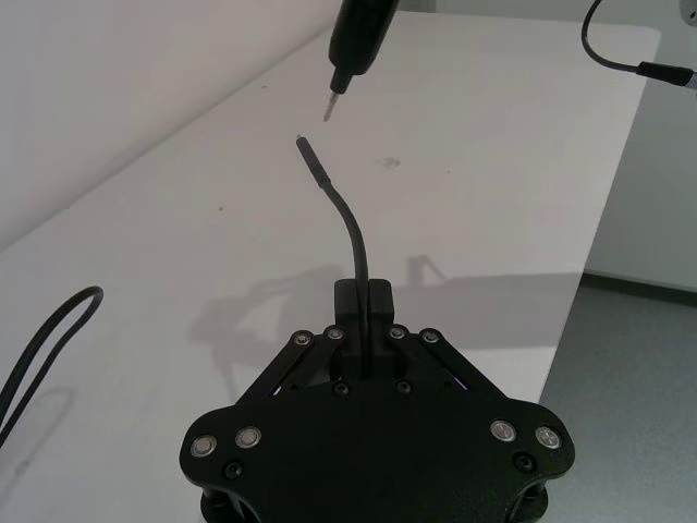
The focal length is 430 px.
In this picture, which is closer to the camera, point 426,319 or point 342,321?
point 342,321

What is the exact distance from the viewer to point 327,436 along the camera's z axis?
0.106 m

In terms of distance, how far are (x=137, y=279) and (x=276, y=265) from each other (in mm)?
137

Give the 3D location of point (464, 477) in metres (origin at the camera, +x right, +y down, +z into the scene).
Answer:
(0.026, 0.048, 0.096)

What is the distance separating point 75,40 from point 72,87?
5.3 cm

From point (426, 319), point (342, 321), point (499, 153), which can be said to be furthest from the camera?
point (499, 153)

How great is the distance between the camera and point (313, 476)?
9.6cm

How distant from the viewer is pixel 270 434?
0.351ft

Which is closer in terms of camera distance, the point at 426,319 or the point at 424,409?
the point at 424,409

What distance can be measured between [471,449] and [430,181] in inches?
14.12

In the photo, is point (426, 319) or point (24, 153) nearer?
point (426, 319)

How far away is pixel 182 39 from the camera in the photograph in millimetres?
611

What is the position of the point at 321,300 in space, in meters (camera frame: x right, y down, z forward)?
(-0.021, 0.030, 0.353)

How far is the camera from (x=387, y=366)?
5.89 inches

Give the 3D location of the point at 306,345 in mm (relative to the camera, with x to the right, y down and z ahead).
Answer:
(-14, 29, 149)

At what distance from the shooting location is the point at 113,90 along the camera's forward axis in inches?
21.84

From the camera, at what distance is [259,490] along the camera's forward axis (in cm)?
9.4

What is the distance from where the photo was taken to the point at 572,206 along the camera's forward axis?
0.373 metres

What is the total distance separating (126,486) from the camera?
0.894ft

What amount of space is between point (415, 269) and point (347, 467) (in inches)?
10.40

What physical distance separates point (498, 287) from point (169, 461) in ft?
0.856

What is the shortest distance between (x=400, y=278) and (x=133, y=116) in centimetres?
46.9

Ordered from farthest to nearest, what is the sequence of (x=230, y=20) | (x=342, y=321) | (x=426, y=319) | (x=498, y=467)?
1. (x=230, y=20)
2. (x=426, y=319)
3. (x=342, y=321)
4. (x=498, y=467)
